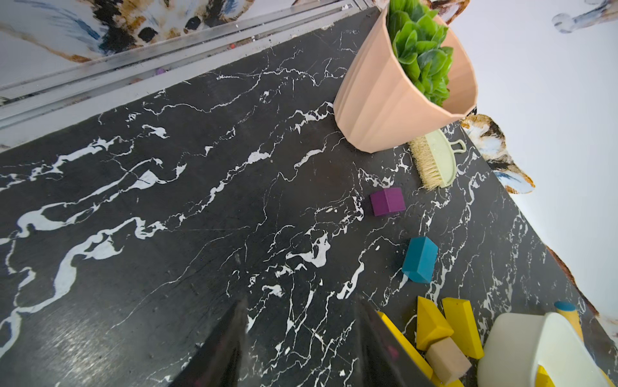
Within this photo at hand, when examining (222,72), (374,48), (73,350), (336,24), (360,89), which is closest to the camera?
(73,350)

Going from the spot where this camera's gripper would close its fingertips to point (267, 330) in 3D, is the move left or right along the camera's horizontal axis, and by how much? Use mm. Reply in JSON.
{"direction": "left", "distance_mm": 33}

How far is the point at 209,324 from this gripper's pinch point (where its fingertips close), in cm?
14.0

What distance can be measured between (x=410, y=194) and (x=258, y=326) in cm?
27.1

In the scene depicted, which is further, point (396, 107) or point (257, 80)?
point (257, 80)

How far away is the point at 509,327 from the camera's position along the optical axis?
302mm

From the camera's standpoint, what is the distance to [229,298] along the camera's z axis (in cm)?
20.2

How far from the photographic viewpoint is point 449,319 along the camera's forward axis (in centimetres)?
29.3

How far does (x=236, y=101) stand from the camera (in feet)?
0.850

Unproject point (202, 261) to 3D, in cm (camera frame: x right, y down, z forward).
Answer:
(-9.3, 6.3, 20.1)

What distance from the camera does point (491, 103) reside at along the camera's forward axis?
43.0cm

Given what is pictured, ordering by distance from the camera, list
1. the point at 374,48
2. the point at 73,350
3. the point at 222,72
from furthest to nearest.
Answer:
1. the point at 222,72
2. the point at 374,48
3. the point at 73,350

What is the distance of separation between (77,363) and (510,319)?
0.492 meters

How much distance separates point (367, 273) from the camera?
267 millimetres

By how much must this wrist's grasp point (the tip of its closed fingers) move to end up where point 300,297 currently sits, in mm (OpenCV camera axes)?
(-2, 57, 132)

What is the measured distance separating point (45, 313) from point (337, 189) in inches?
10.83

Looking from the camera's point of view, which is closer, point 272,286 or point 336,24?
point 272,286

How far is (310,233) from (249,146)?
0.117 metres

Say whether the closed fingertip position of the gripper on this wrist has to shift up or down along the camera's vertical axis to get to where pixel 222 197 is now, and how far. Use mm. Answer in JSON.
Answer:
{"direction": "up", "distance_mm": 42}

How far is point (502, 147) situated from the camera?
0.453 metres

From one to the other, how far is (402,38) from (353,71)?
0.214 feet

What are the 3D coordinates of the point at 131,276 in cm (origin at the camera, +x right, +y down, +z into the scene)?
(-14.1, 6.8, 17.8)

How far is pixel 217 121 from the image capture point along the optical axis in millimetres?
243

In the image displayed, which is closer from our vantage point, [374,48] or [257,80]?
[374,48]

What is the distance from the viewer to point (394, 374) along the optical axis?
60mm

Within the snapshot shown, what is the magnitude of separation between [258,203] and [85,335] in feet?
0.527

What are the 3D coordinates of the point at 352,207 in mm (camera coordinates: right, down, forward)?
(66, 23, 285)
